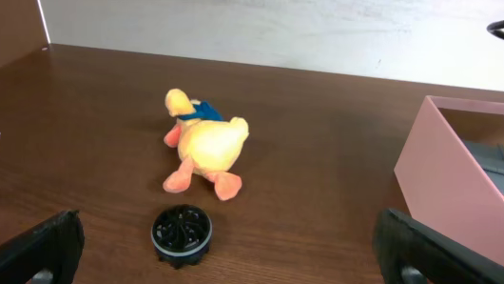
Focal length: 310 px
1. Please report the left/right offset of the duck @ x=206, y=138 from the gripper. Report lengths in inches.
Should be 1.0 in to the left.
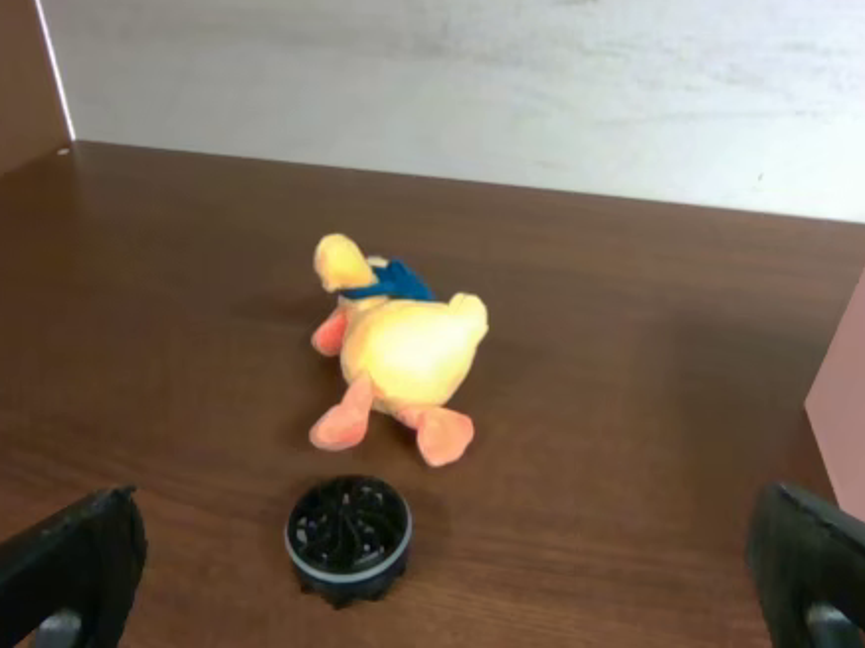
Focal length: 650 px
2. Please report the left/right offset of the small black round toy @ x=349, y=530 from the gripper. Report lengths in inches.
Should be 1.6 in to the left.
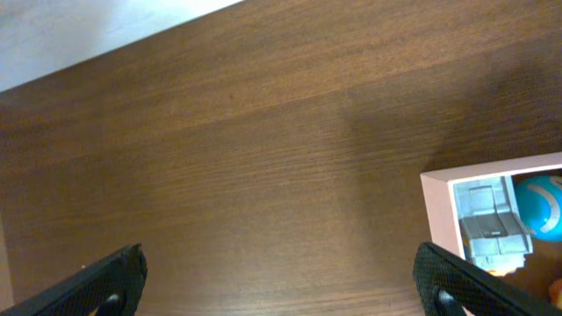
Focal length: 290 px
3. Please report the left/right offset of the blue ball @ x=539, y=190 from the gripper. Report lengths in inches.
Should be 9.0 in to the right.
